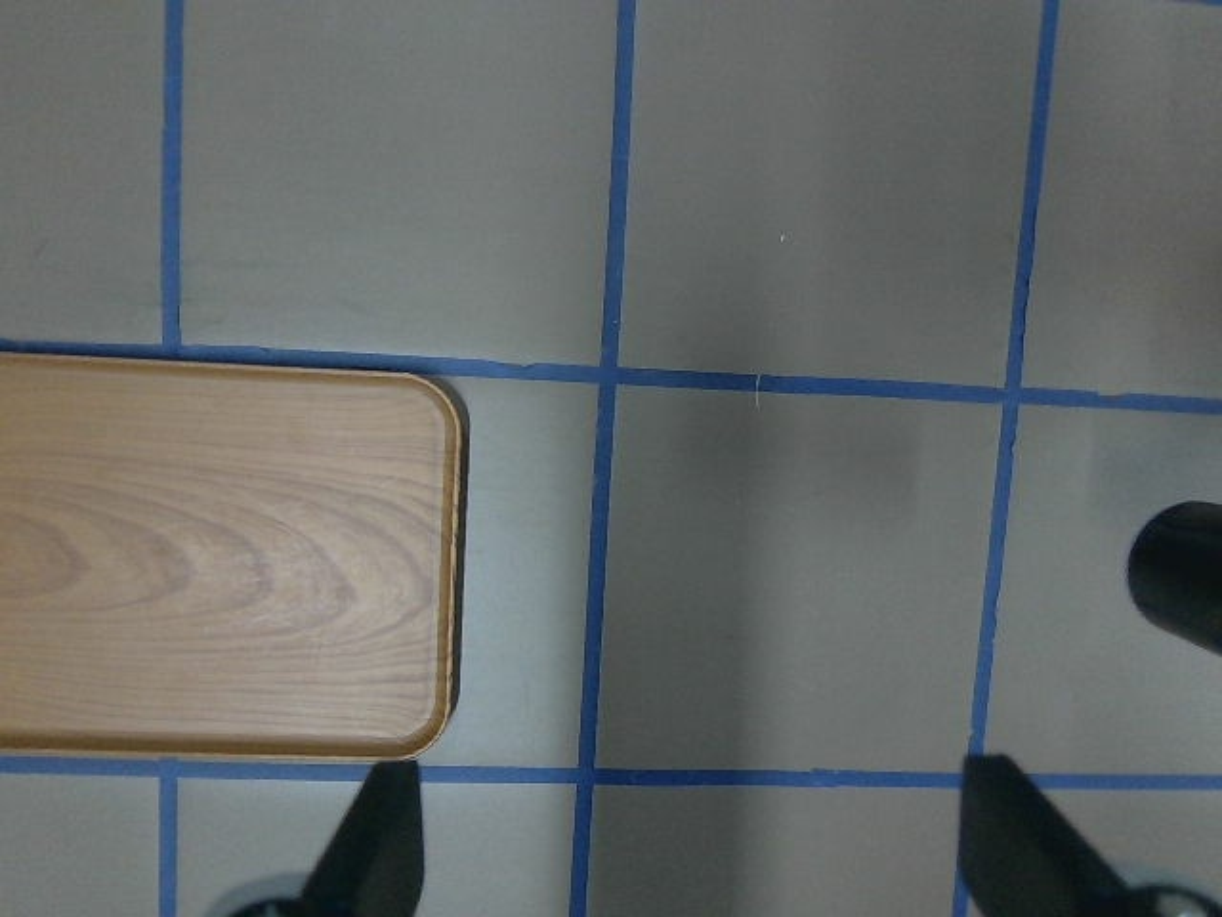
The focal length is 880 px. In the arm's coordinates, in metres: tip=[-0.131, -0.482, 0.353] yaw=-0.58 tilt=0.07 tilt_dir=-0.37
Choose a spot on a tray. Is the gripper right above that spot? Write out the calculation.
Tray: at (231, 535)
Where the gripper would land: (593, 504)
Offset right in the image ≈ -0.206 m
Offset up in the image ≈ -0.014 m
Image right, in the arm's axes = (cos(yaw), sin(yaw)) = (cos(-0.58), sin(-0.58)) = (0.836, -0.548)
Image up, in the arm's axes = (-sin(yaw), cos(yaw)) = (0.548, 0.836)
Move = offset right × image right + offset up × image up = -0.206 × (0.836, -0.548) + (-0.014) × (0.548, 0.836) = (-0.180, 0.101) m
Target = tip + move = (-0.131, -0.482) + (-0.180, 0.101) = (-0.311, -0.381) m
Distance to move = √((-0.180)² + 0.101²) = 0.206 m
Lined up (within 0.02 m)? 0.206 ≥ 0.02, so no
